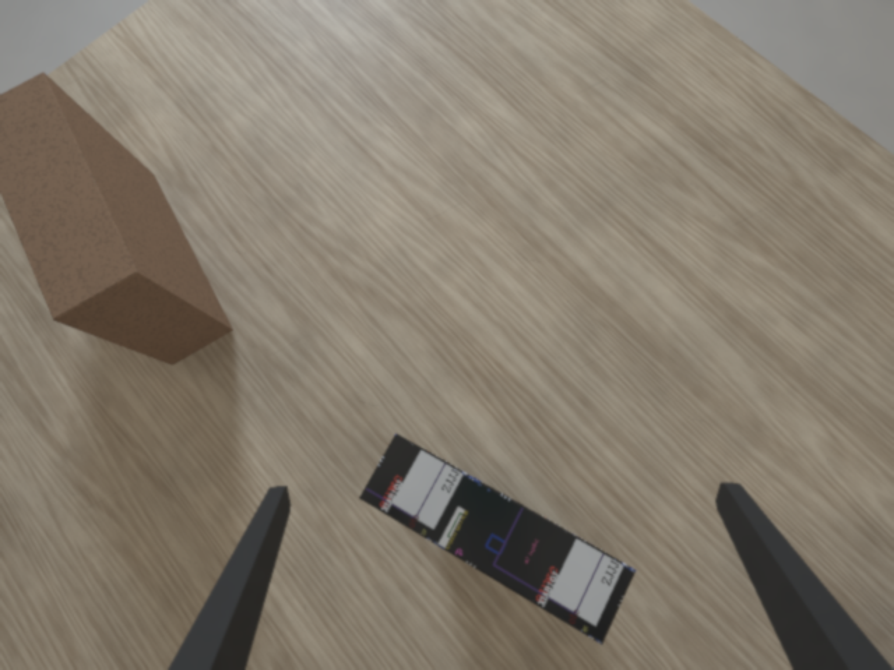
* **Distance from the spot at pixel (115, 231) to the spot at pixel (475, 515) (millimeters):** 251
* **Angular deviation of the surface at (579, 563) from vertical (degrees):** 90
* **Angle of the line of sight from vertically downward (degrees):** 15
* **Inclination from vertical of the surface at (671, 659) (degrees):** 90
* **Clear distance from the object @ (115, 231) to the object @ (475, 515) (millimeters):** 175
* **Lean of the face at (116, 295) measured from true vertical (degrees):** 0
